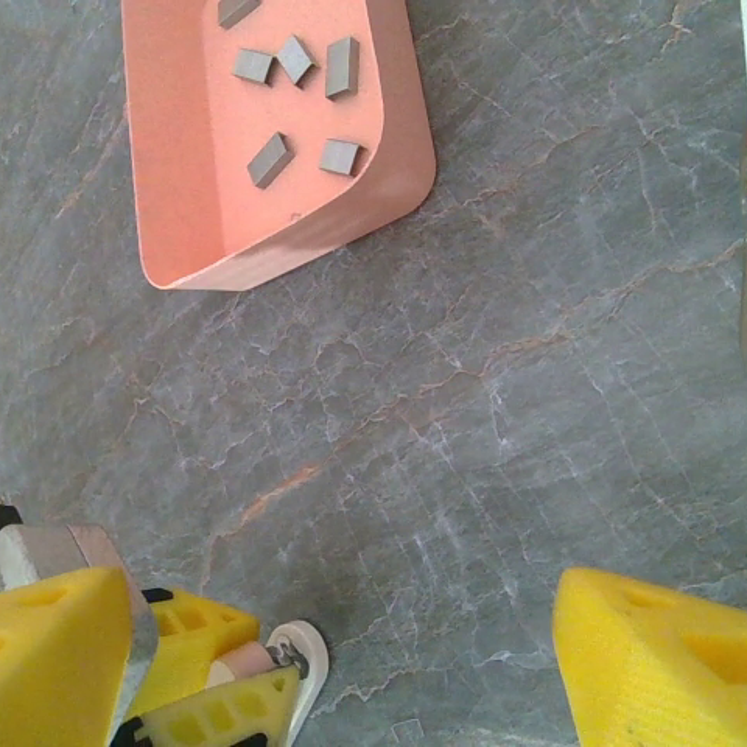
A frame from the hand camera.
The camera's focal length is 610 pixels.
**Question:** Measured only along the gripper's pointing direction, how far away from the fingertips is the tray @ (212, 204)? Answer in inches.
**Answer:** About 9.0 inches

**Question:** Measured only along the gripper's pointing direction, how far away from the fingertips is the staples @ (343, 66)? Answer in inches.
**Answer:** About 8.1 inches

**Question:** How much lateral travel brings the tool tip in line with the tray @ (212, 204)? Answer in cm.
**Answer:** Left by 6.2 centimetres

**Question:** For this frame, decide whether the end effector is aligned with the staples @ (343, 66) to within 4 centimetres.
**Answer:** No

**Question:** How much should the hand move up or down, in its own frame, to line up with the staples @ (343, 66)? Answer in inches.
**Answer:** Up by 3.0 inches

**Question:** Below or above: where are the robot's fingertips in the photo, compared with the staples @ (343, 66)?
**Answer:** Below

